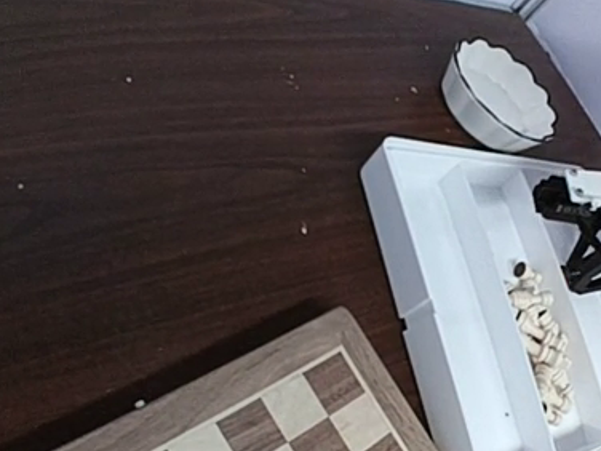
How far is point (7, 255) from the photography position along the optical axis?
295 mm

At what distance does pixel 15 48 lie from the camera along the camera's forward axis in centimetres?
36.6

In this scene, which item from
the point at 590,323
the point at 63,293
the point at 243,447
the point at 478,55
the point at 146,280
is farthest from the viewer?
the point at 478,55

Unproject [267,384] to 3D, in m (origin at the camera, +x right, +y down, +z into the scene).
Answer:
(-0.019, 0.090, 0.295)

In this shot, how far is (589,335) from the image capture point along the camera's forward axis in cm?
45.4

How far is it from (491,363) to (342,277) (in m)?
0.137

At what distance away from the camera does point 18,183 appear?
0.319 meters

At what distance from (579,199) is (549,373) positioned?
0.142 meters

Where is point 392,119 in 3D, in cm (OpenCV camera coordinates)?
(8.4, -9.9, 48.6)

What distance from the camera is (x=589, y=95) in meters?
0.726

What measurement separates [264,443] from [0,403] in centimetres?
15.0

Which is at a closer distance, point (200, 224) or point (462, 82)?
point (200, 224)

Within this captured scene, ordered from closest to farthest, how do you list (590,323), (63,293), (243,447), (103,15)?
(243,447) < (63,293) < (103,15) < (590,323)

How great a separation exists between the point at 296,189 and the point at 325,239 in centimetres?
4.4

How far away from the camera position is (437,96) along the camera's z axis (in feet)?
1.758

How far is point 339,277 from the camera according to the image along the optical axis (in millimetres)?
379

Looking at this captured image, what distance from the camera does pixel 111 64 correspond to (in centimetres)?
39.3

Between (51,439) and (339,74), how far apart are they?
1.268 ft

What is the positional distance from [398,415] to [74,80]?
32.9 cm

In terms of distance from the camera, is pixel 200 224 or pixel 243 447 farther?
pixel 200 224

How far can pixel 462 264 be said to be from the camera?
427 mm

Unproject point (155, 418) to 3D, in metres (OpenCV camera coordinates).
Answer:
(-0.077, 0.099, 0.262)

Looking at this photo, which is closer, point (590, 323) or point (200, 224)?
point (200, 224)
